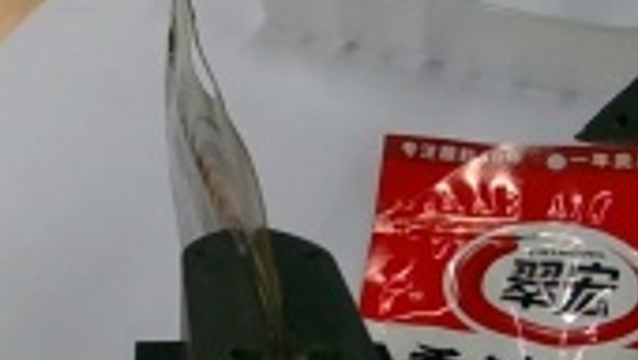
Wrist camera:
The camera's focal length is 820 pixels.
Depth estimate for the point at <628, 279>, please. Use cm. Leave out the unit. 36.4
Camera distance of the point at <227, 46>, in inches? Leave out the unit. 19.7
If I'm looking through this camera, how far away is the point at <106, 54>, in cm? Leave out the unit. 50.1
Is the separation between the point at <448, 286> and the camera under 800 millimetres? yes
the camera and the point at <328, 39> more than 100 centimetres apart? no
